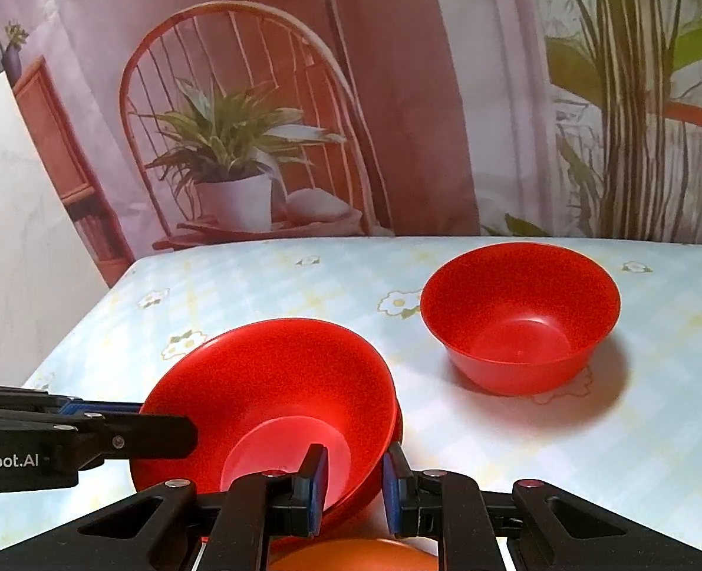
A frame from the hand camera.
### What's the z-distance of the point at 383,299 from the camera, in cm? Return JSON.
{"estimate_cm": 35.8}

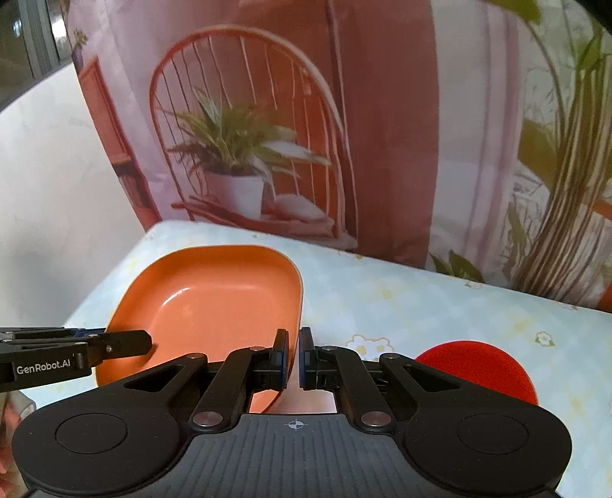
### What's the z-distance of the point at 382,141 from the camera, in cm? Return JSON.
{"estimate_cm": 30.1}

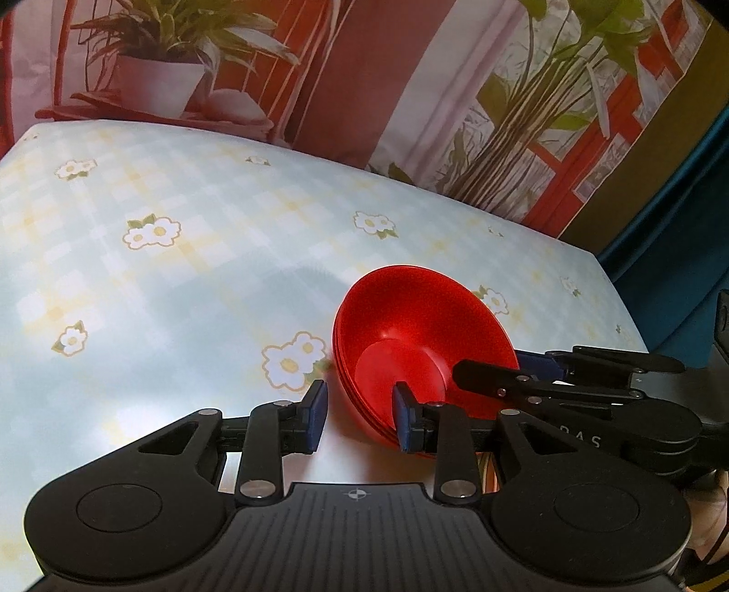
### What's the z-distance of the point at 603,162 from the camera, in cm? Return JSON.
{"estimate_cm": 42.8}

